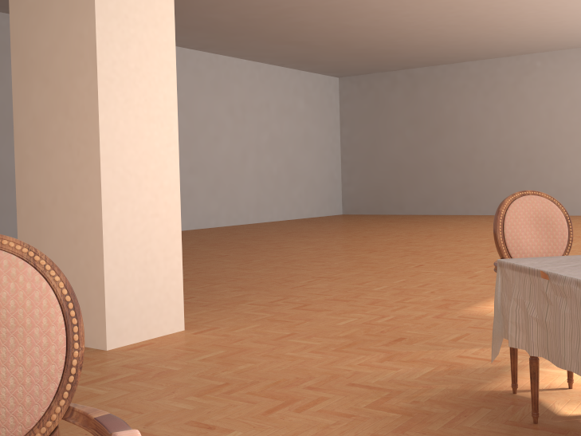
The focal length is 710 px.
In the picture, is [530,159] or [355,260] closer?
[355,260]

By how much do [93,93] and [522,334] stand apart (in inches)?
117

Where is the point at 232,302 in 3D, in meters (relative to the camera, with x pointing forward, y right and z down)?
(6.00, -0.49, 0.71)

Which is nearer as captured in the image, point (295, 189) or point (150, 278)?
point (150, 278)

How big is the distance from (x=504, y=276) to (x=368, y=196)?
1753cm

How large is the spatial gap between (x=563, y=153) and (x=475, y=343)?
546 inches

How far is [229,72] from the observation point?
658 inches

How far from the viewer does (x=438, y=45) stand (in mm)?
15819

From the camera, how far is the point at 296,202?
18.9 metres

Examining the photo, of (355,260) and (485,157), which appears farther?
(485,157)

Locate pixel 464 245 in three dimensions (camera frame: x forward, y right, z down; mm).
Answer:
(10199, 2530, 406)

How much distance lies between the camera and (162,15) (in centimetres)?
474

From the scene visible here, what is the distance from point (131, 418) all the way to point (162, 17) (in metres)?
2.75

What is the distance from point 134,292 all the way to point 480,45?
13.3 m

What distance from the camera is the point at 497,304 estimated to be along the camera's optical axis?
2.72 meters

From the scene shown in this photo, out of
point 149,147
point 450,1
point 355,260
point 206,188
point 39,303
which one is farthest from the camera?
point 206,188

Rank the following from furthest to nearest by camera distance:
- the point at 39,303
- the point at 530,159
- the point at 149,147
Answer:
the point at 530,159, the point at 149,147, the point at 39,303

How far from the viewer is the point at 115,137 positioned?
4.44 meters

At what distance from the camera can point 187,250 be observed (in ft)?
35.5

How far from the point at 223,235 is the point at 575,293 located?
1178 cm

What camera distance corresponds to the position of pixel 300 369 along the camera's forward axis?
3.80 metres

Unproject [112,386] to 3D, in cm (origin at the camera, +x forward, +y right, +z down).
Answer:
(363, -89, 84)

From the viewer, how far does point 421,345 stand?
4.23m
